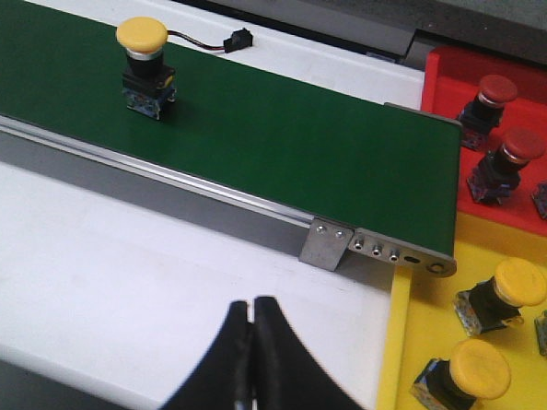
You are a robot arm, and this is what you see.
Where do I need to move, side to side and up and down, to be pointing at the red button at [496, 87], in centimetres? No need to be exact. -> right 24 cm, up 3 cm
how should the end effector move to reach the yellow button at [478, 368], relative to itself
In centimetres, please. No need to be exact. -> right 14 cm, down 12 cm, forward 14 cm
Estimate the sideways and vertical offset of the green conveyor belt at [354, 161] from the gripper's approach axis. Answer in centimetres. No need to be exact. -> right 8 cm, down 3 cm
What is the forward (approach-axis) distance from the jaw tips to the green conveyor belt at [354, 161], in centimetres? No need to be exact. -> approx. 28 cm
